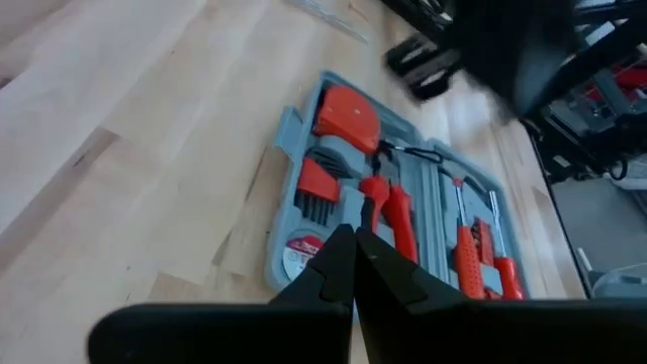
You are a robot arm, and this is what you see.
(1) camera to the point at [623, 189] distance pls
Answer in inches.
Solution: 134.0 inches
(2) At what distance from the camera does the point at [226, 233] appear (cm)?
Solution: 19.6 centimeters
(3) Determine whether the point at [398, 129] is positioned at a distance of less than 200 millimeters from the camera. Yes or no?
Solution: no
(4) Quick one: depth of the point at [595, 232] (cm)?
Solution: 259.7 centimeters
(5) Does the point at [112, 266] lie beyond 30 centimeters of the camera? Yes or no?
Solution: no
